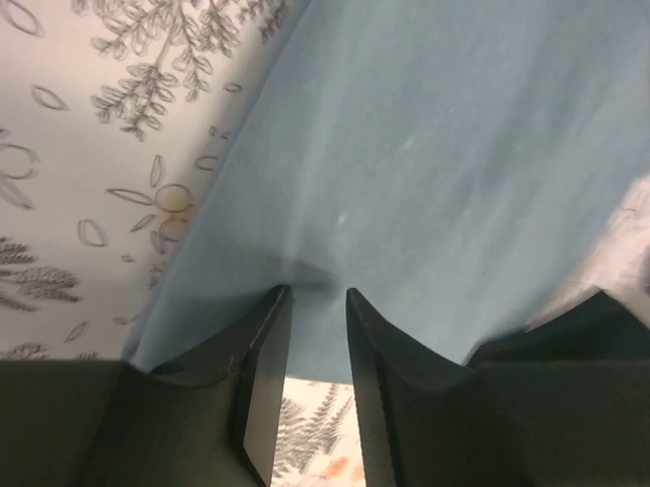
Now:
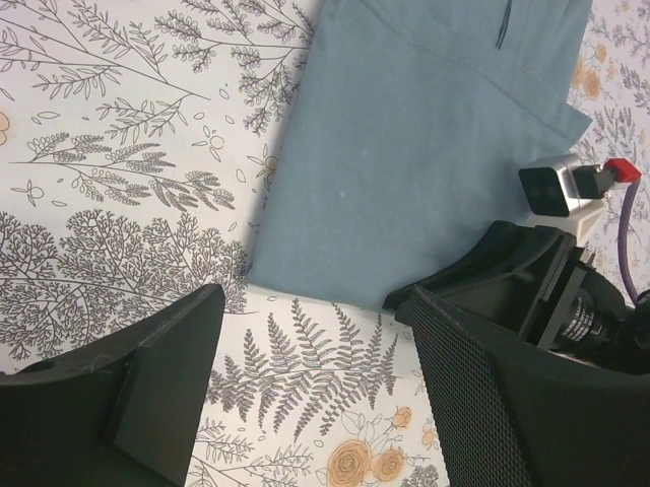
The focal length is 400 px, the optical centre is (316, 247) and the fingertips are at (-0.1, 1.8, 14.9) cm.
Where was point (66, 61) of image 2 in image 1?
out of view
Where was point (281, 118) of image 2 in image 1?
[204, 92]
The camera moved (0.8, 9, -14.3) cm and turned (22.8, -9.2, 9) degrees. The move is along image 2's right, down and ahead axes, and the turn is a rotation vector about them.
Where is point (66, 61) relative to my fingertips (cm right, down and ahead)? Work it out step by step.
Same point in image 1: out of view, so can't triangulate
Depth by eye ≈ 20.0 cm
Right of the camera ≈ -12.7 cm
Down from the camera ≈ -9.5 cm
From the fingertips = (right, down, depth) - fingertips = (-12.7, -9.5, 20.0) - (-0.1, 1.8, 14.9) = (-12.6, -11.3, 5.1) cm
Between the fingers? no
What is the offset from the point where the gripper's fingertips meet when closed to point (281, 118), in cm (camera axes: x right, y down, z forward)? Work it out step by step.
Same point in image 1: (204, 92)
Lens distortion: small
Corrected for the turn = (204, 92) rotated by (-22.8, 9.2, -9) degrees = (267, 273)
Parallax in y = 273 - 118 = 155 px
Pixels from centre = 273 - 247 = 26 px
Depth = (focal length * move down - pixels from centre * move ahead) / parallax = (400 * 9 - 26 * (-14.3)) / 155 = (3600 - (-371.8)) / 155 = 3971.8 / 155 = 25.6 cm
Right of the camera = (x - centre x) * depth / focal length = (281 - 316) * 25.6 / 400 = -2.2 cm
Down from the camera = (y - centre y) * depth / focal length = (118 - 247) * 25.6 / 400 = -8.3 cm
From the fingertips = (right, down, depth) - fingertips = (-2.2, -8.3, 25.6) - (-0.1, 1.8, 14.9) = (-2.1, -10.1, 10.7) cm
Between the fingers? no
